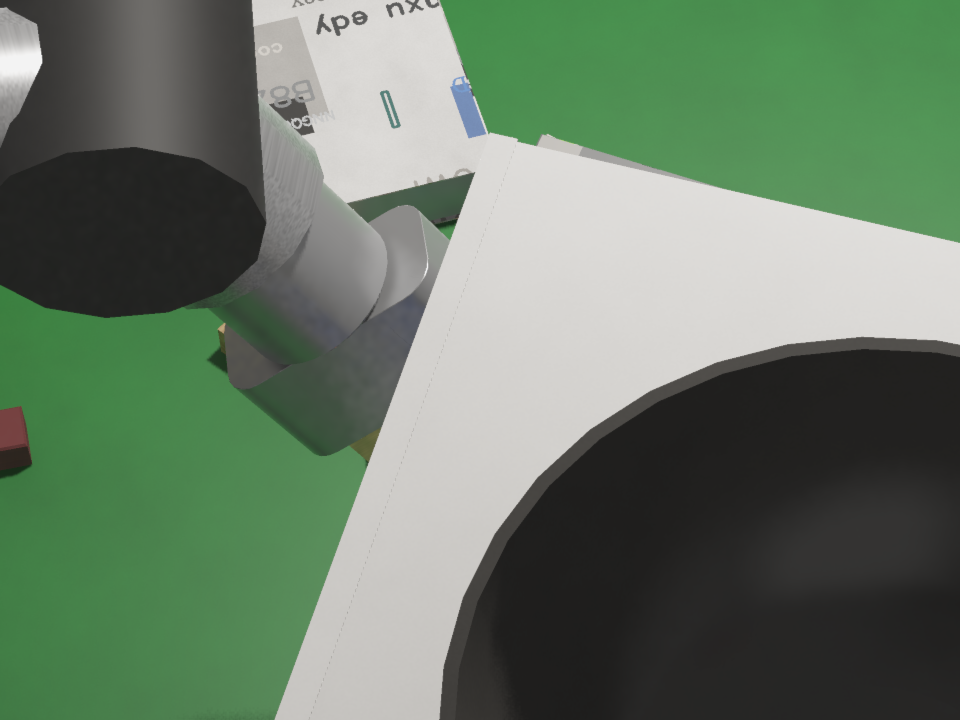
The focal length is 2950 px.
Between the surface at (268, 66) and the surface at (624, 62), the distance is 0.18 m.
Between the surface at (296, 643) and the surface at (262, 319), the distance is 0.26 m.
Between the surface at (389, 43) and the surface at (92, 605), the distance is 0.32 m.
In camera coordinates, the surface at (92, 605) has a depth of 1.30 m.
